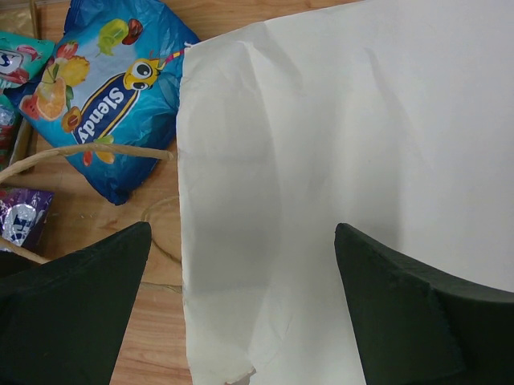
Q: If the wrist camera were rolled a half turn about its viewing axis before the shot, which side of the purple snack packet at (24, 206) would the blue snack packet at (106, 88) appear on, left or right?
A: left
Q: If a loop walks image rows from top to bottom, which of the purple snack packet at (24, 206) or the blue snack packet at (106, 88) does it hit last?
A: the purple snack packet
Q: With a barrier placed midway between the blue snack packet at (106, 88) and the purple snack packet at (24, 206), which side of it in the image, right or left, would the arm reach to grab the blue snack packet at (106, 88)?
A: right
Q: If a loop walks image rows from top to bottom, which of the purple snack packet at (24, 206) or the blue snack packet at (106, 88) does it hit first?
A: the blue snack packet
